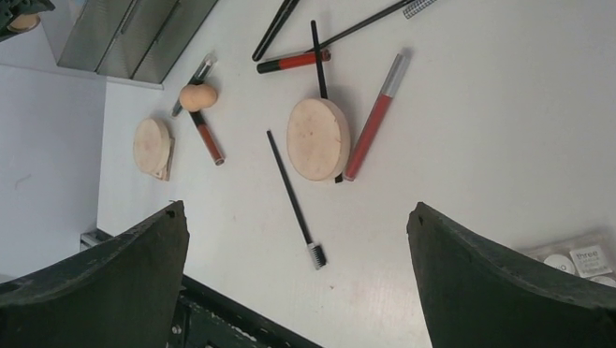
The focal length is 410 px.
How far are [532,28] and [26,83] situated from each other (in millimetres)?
819

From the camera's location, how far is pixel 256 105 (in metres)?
0.509

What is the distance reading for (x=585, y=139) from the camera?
0.948 ft

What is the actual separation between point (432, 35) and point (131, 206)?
1.927ft

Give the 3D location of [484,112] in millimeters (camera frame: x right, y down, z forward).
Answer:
(146, -51, 333)

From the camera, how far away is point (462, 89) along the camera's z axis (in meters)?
0.344

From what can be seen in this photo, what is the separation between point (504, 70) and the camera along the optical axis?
323mm

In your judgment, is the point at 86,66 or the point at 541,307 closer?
the point at 541,307

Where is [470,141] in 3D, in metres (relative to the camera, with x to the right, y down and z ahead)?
(0.137, -0.027, 0.341)

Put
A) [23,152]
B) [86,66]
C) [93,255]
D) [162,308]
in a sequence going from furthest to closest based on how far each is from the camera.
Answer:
[23,152]
[86,66]
[162,308]
[93,255]

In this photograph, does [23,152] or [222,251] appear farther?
[23,152]

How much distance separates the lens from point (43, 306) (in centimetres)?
6.4

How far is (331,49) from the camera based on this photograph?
432 millimetres

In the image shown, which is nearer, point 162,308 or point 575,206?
point 162,308

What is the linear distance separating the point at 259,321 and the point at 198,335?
0.441 feet

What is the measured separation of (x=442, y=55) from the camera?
0.355m

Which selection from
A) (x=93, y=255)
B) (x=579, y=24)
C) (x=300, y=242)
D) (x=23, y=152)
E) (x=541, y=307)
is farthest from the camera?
(x=23, y=152)

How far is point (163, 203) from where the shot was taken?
0.649 metres

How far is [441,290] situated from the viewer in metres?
0.116

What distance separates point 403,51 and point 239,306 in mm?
379

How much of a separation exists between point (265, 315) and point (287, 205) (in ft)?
0.473

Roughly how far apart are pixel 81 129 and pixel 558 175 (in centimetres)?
84.1

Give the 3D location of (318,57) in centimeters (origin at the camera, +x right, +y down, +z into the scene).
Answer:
(1.1, -12.3, 42.4)
